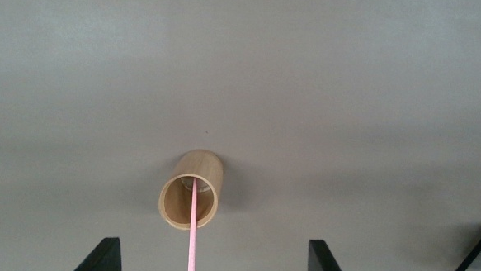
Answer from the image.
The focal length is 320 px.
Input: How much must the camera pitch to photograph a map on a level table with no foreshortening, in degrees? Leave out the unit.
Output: 12
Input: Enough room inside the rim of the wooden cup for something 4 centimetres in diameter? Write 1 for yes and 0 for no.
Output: 1
